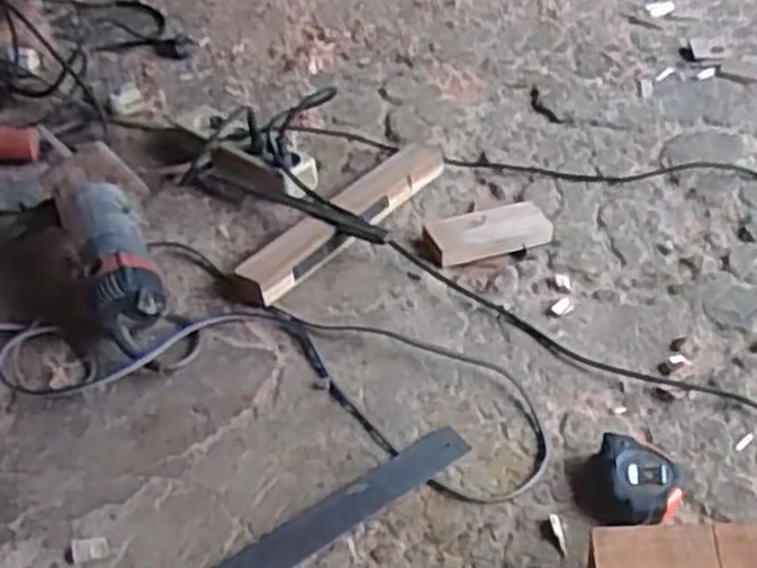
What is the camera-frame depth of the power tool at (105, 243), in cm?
95.3
